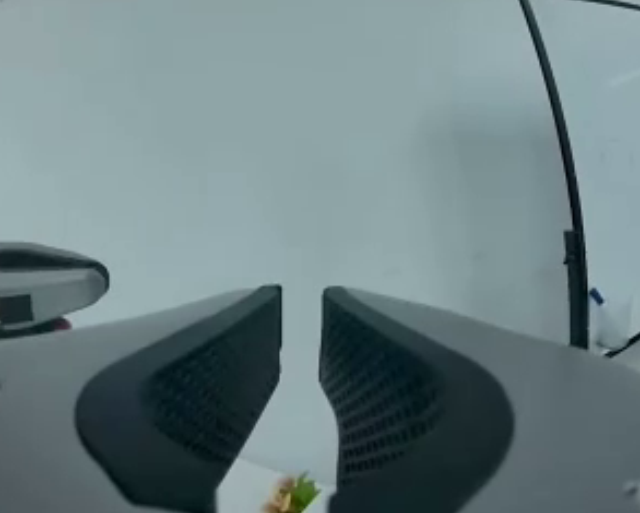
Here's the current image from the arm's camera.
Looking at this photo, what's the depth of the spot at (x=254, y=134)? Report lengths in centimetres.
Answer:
80.3 centimetres
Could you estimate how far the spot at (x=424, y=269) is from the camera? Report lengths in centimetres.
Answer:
90.3 centimetres
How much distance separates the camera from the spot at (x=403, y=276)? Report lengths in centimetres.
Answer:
89.8 centimetres
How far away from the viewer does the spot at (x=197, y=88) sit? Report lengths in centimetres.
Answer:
76.8 centimetres
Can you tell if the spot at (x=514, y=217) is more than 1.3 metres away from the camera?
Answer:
no
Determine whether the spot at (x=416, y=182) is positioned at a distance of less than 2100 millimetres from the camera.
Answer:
yes
